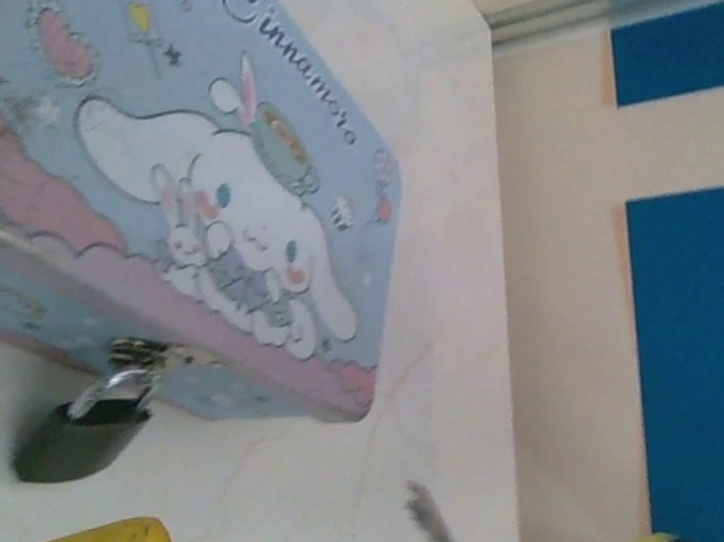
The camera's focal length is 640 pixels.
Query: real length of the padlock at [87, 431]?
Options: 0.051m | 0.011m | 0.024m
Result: 0.051m
